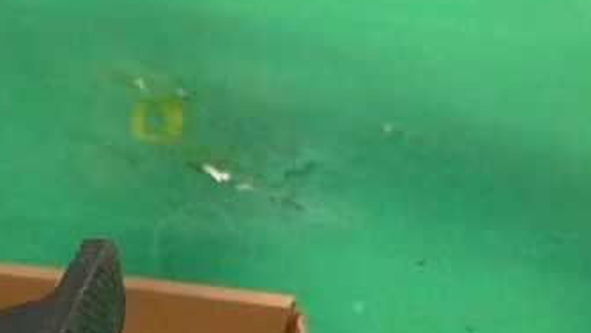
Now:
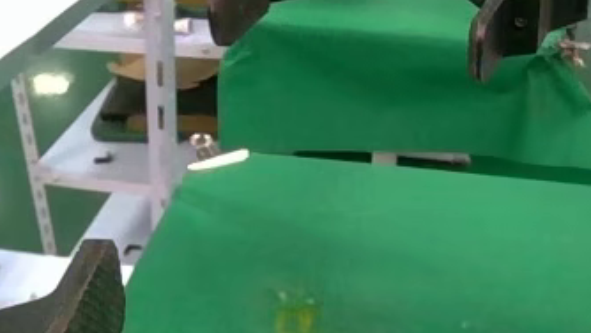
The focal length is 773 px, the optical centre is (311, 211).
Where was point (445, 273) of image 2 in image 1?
[357, 64]
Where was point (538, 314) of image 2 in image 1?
[478, 118]
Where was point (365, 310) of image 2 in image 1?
[257, 107]
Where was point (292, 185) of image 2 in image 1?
out of view
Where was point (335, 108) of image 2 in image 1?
out of view
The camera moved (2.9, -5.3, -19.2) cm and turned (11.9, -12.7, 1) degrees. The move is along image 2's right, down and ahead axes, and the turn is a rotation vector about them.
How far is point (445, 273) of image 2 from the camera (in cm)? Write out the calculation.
Same point in image 1: (357, 64)
Lens distortion: small
With the camera's turn undone = (357, 64) rotated by (-11.9, 12.7, -1) degrees = (531, 222)
Parallax in x = 531 − 445 = 86 px
Pixels from centre = 531 − 311 = 220 px
Depth = (focal length × move right − pixels from centre × move ahead) ÷ parallax = (773 × 2.9 − 220 × (-19.2)) ÷ 86 = (2241.7 − (-4224)) ÷ 86 = 6465.7 ÷ 86 = 75.2 cm
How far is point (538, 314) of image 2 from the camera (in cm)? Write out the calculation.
Same point in image 1: (478, 118)
Lens distortion: small
With the camera's turn undone = (478, 118) rotated by (-11.9, 12.7, -1) degrees = (669, 274)
Parallax in x = 669 − 538 = 131 px
Pixels from centre = 669 − 311 = 358 px
Depth = (focal length × move right − pixels from centre × move ahead) ÷ parallax = (773 × 2.9 − 358 × (-19.2)) ÷ 131 = (2241.7 − (-6873.6)) ÷ 131 = 9115.3 ÷ 131 = 69.6 cm
